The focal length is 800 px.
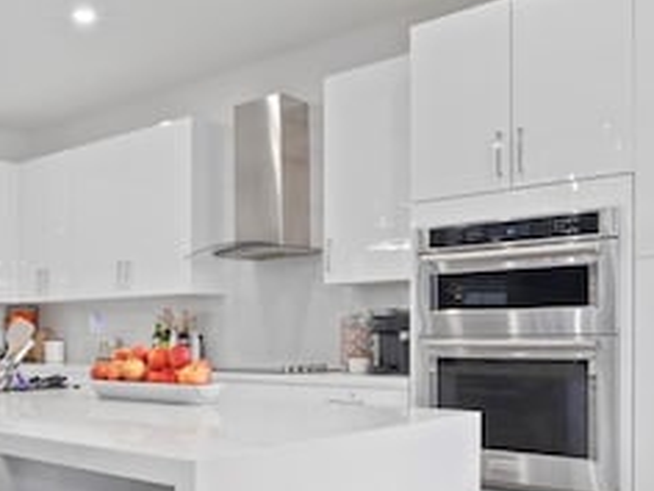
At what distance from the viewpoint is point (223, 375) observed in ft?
14.3

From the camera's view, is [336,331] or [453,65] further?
[336,331]

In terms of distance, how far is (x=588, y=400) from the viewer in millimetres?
3168

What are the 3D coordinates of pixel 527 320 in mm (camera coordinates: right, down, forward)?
(748, 313, 3339)

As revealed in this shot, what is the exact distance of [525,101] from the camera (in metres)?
3.46

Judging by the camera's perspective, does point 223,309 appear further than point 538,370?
Yes

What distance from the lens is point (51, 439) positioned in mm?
1180

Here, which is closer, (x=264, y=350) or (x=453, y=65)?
(x=453, y=65)

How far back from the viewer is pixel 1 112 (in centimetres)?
568

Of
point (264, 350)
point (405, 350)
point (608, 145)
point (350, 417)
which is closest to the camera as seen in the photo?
point (350, 417)

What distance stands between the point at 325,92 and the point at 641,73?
157cm

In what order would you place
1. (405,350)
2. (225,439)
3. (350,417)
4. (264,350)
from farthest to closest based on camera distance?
(264,350) → (405,350) → (350,417) → (225,439)

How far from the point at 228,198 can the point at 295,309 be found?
31.9 inches

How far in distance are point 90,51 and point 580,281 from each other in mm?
2982

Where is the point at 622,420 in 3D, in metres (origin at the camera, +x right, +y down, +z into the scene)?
(1.03, 0.65, 3.11)

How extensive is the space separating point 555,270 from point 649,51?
806 millimetres

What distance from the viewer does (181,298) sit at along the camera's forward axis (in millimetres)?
5202

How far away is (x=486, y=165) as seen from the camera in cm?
352

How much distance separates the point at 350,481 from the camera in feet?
4.38

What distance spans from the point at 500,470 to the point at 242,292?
84.7 inches

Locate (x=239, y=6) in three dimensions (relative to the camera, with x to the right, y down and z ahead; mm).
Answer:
(-475, -1182, 4245)

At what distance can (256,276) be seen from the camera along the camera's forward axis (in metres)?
4.97

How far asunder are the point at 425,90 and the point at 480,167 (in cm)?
44
